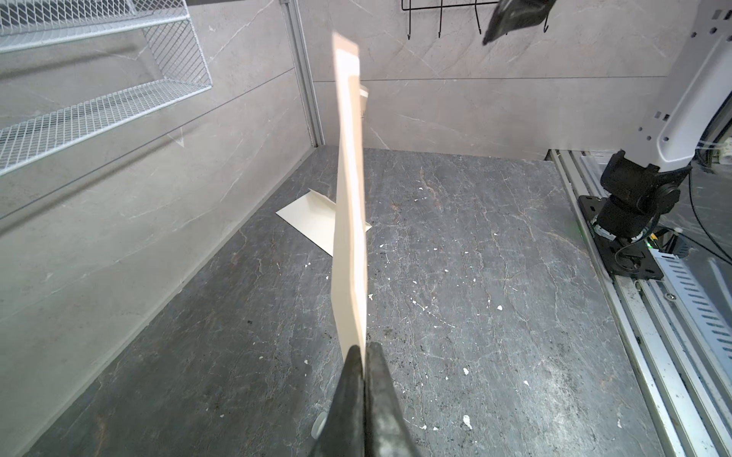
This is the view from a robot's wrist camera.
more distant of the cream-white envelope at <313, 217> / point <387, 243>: the cream-white envelope at <313, 217>
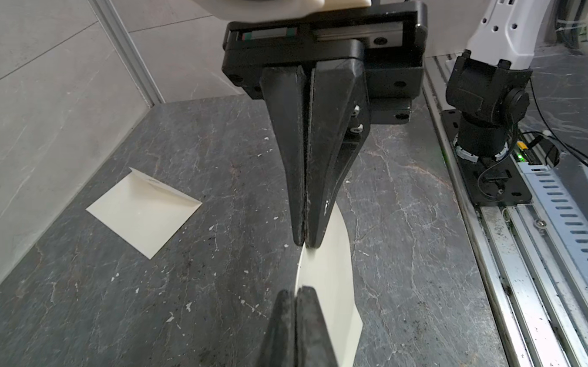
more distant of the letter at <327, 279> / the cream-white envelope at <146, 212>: the cream-white envelope
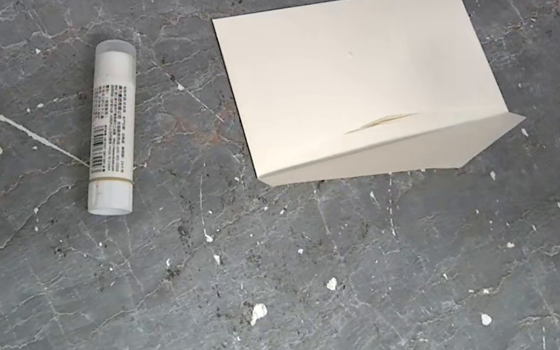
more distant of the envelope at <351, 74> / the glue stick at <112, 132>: the envelope
